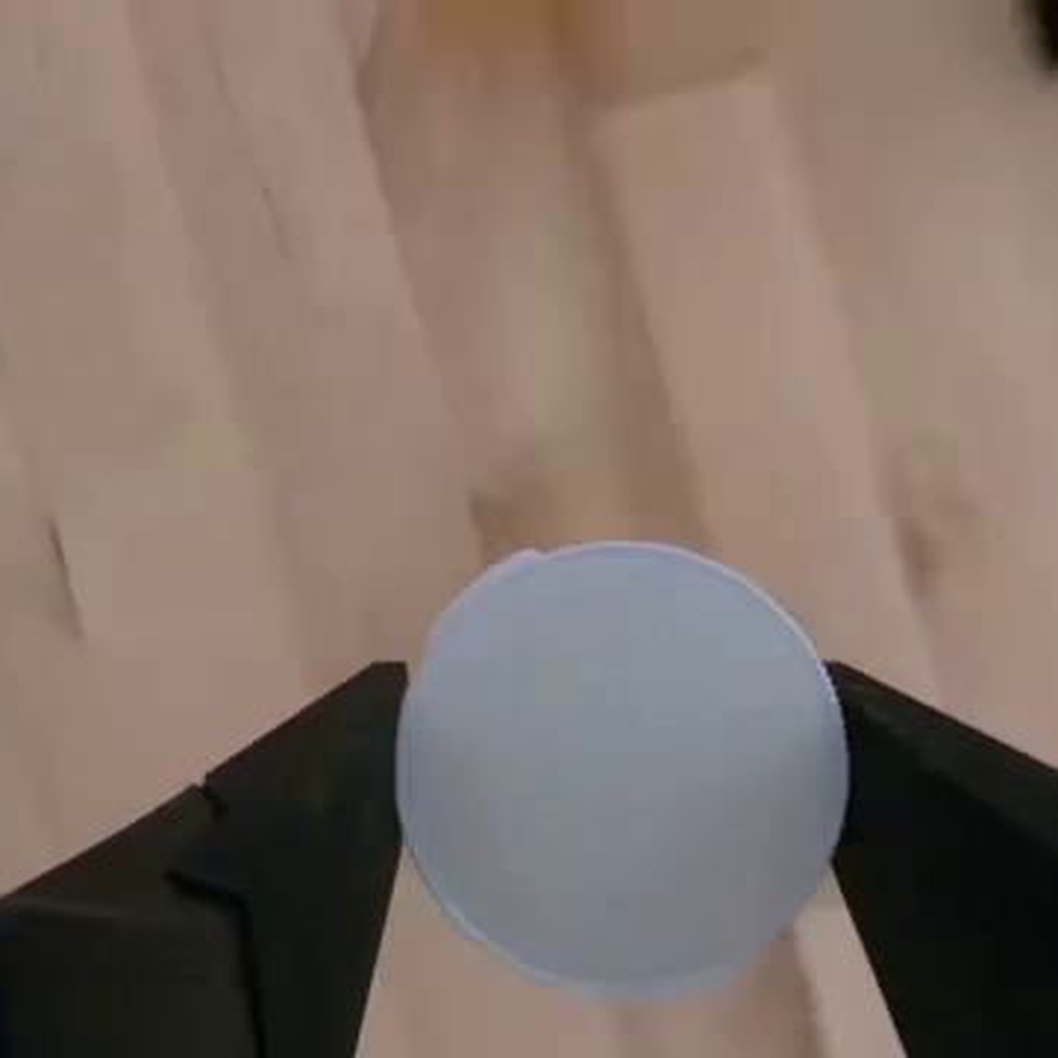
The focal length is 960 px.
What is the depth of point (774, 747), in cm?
9.8
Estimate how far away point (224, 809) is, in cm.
6.9
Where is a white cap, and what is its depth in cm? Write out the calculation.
Position in the image: (624, 739)
Endpoints: (623, 545), (623, 997)
Span in the image = 997 − 545 = 452 px
Real span ≈ 4.5 cm
Depth = focal length × real span / span in the image = 960 × 4.5 / 452 = 9.6 cm
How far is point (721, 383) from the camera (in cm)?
21.8
